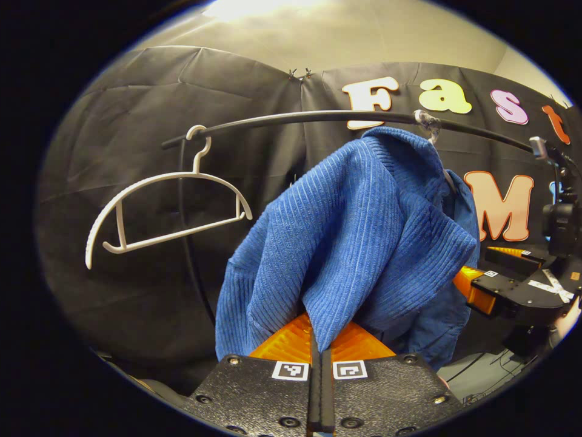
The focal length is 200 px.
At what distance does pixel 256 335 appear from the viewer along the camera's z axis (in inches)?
4.09

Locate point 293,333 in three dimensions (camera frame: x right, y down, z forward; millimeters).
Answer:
(-1, 74, 93)

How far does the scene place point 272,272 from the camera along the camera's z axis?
99 millimetres

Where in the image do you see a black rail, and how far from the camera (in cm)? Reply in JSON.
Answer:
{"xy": [297, 118], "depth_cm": 22.2}

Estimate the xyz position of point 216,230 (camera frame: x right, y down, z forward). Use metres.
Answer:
(-0.251, 0.046, 0.619)

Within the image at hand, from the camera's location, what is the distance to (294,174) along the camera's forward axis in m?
0.920

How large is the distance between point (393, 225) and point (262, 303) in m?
0.089

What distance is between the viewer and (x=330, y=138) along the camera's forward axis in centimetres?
83.0

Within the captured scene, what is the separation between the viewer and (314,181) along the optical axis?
0.344 feet

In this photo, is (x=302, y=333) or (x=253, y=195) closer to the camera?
(x=302, y=333)

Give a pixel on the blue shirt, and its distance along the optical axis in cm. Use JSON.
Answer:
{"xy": [351, 243], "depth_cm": 9.6}

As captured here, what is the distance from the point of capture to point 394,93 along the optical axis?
1.919 ft

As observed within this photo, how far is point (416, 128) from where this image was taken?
1.831 ft

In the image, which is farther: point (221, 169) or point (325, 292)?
point (221, 169)

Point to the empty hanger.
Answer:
[167, 209]

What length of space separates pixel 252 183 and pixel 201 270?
0.404 meters

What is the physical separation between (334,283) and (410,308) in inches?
2.00

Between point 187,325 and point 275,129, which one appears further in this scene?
point 275,129

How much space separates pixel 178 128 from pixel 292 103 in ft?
2.272

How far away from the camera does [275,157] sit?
32.62 inches
